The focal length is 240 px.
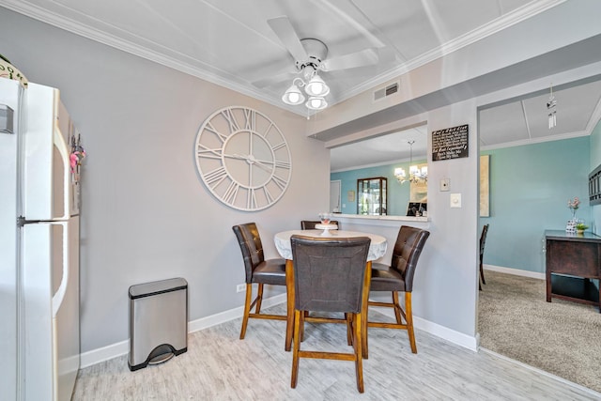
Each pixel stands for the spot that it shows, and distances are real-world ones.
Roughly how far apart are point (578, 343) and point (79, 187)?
429 centimetres

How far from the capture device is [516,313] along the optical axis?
2.74m

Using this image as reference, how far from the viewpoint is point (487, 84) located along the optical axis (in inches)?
74.0

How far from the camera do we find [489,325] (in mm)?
2438

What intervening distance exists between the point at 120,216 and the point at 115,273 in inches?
17.8

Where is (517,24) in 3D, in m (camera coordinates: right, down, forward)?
(1.47, -1.19, 1.60)

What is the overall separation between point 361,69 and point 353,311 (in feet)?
6.96

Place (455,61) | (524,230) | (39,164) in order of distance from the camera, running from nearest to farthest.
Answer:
(39,164), (455,61), (524,230)

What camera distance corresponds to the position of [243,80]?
2500 mm

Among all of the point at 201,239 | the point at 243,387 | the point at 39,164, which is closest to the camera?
the point at 39,164

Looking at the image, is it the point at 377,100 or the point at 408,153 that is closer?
the point at 377,100

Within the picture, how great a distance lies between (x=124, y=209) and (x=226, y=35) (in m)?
1.63

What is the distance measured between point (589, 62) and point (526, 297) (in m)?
3.03

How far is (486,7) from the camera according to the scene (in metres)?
1.55

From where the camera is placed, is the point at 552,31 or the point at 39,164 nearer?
the point at 39,164

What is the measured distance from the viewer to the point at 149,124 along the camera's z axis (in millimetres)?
2051

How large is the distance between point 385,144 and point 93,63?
180 inches

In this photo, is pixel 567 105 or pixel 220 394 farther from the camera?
pixel 567 105

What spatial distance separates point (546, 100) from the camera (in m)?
2.81

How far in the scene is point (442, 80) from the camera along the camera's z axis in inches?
77.4

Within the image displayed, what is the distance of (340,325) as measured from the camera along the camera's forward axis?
8.04ft

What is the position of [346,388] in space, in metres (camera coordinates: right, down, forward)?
(0.30, 1.25, 1.58)

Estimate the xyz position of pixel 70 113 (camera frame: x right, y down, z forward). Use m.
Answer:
(-1.65, -0.63, 1.71)
